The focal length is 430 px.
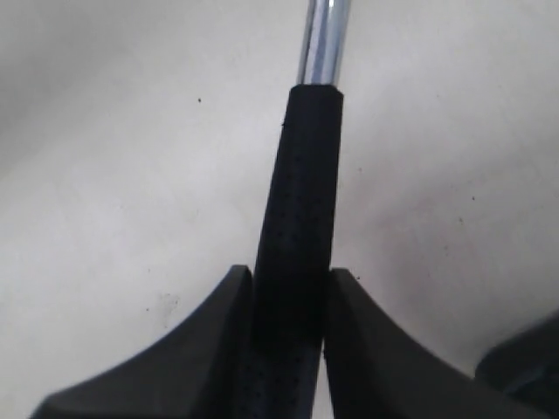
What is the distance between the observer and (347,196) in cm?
18.4

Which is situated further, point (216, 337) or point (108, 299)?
point (108, 299)

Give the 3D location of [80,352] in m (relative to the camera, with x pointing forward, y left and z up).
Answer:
(0.211, 0.096, -0.077)

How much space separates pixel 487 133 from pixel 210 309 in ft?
0.45

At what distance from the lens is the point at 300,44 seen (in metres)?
0.18

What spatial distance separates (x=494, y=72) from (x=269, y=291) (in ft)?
0.42

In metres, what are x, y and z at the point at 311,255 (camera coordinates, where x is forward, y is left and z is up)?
(0.115, -0.009, -0.017)

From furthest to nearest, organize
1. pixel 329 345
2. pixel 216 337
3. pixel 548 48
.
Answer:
pixel 548 48, pixel 329 345, pixel 216 337

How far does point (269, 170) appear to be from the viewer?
0.19 metres

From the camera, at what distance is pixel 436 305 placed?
0.18 m

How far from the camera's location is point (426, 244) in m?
0.18

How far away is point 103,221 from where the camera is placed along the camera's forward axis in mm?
201

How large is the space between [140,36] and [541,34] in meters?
0.16

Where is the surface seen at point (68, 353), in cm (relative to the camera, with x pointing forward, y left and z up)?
(21.2, 10.3, -7.8)

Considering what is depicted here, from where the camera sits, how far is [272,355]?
108 millimetres

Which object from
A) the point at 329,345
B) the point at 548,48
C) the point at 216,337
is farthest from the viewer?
the point at 548,48

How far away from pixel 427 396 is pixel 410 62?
0.474 ft

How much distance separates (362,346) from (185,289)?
0.14 metres

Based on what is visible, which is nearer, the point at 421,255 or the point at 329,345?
the point at 329,345

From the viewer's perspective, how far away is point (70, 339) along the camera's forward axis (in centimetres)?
21.1

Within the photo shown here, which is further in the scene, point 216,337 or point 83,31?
point 83,31

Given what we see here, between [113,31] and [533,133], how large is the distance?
181mm

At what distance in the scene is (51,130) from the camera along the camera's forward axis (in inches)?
7.85
